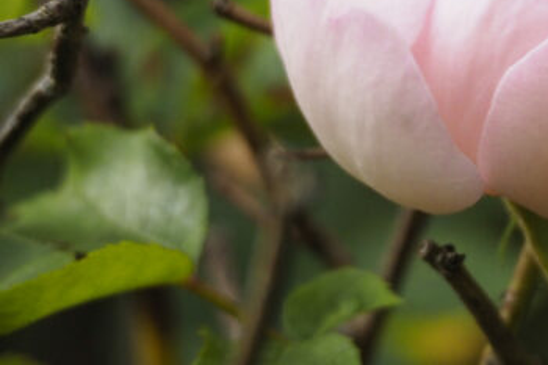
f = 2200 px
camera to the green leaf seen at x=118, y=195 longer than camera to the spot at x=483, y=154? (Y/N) Y
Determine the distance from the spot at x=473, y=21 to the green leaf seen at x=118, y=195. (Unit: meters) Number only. 0.089
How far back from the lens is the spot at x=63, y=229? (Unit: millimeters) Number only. 340
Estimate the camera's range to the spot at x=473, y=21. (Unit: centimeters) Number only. 28.1
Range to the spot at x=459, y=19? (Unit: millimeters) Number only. 282
